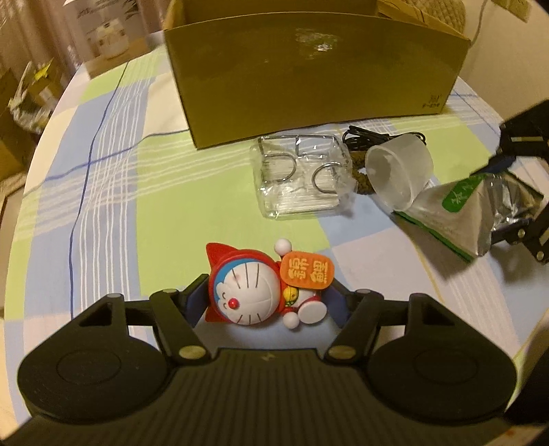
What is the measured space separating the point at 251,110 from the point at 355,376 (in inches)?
8.51

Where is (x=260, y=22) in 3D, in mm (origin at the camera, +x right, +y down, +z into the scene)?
(-7, -139, 144)

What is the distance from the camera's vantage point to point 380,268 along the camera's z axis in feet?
0.58

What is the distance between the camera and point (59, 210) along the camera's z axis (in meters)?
0.20

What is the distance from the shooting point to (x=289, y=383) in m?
0.05

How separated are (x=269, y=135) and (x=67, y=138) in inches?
11.17

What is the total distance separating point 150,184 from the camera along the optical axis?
0.22 m

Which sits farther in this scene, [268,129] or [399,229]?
[268,129]

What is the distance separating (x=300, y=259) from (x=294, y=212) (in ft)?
0.23

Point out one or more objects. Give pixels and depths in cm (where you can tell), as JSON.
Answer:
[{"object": "bag", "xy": [456, 213], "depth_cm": 15.5}, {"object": "open cardboard box", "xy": [309, 79], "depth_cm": 20.0}, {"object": "coiled black cable", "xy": [371, 137]}]

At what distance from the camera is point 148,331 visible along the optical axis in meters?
0.15

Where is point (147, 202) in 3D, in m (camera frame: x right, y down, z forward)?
(-0.108, -0.014, 0.208)

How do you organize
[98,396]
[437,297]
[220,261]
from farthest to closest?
[437,297] → [220,261] → [98,396]

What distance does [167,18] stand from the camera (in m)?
0.15

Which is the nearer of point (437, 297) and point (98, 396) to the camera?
point (98, 396)

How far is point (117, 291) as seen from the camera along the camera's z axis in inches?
6.53

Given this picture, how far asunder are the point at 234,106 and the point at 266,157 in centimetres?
5.7

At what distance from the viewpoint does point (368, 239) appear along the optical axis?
189 millimetres
